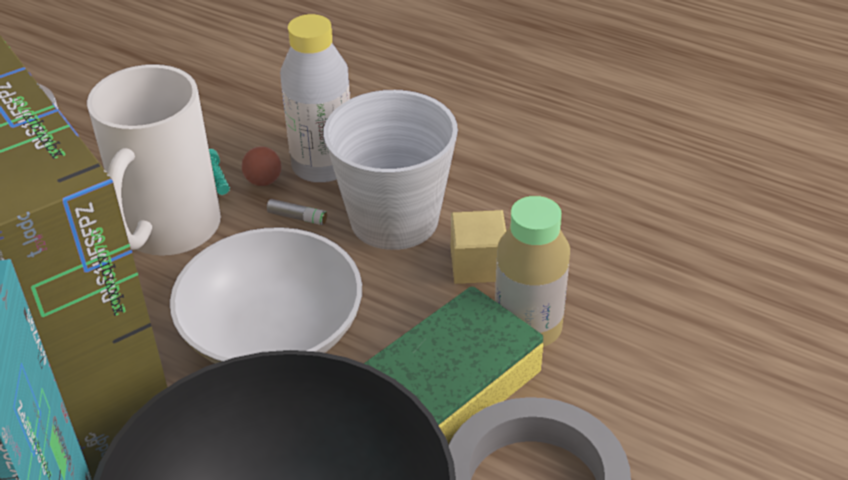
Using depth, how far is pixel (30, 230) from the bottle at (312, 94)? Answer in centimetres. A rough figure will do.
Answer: 31 centimeters
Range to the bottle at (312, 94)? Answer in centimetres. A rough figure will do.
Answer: 80 centimeters
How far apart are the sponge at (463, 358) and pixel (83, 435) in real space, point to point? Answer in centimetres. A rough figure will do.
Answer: 22 centimeters
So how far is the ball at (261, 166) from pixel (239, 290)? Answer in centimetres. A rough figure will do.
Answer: 11 centimeters
